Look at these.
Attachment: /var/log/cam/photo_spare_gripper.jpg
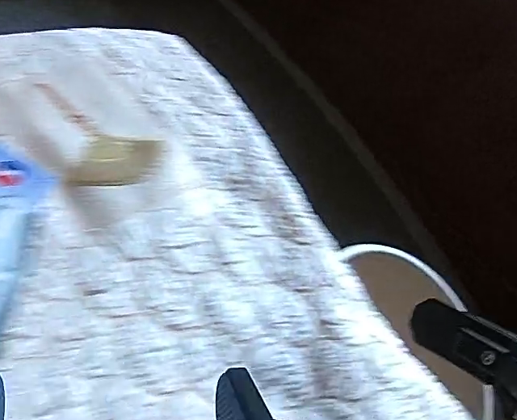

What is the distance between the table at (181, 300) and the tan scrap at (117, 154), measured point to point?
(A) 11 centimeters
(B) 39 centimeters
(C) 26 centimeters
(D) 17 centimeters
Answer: A
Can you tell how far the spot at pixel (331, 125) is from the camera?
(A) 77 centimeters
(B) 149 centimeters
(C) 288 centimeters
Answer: B
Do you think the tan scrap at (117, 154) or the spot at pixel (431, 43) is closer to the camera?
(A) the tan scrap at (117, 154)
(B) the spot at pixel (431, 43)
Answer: A
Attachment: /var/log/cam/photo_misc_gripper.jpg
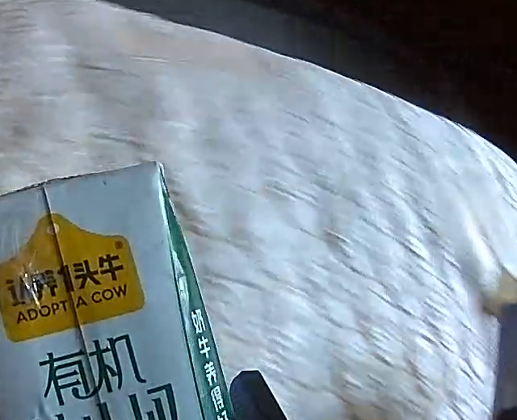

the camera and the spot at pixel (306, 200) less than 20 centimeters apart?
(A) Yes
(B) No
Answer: B
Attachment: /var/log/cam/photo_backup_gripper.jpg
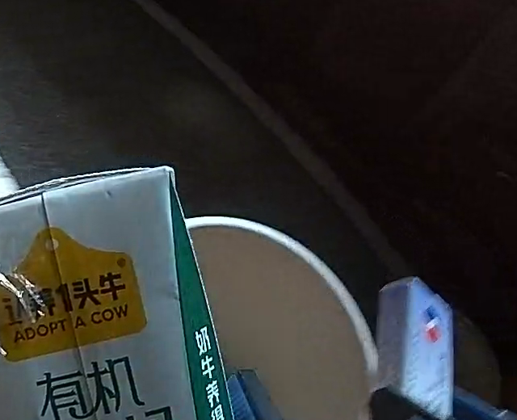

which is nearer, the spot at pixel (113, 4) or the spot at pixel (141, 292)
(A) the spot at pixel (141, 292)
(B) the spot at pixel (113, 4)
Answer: A
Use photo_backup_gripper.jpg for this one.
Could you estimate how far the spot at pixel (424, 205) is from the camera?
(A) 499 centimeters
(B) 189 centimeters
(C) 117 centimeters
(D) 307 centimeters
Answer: C
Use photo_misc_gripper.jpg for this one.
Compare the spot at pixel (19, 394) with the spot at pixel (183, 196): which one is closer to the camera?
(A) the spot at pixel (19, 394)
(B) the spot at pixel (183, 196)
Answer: A
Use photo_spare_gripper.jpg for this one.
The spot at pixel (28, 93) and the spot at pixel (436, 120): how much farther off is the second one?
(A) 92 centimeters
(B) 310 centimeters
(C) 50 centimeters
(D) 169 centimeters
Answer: A
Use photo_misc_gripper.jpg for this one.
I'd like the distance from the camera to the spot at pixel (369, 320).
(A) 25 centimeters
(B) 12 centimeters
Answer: A
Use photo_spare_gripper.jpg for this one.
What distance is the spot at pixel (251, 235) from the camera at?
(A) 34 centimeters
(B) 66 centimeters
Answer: A
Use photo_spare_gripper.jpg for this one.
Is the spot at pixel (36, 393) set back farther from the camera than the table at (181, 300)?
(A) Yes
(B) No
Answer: B
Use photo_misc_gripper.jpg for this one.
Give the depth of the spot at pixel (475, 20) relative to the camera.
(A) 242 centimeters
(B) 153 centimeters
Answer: B
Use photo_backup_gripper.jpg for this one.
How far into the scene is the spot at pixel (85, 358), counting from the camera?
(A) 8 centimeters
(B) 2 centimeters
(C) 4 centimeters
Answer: A
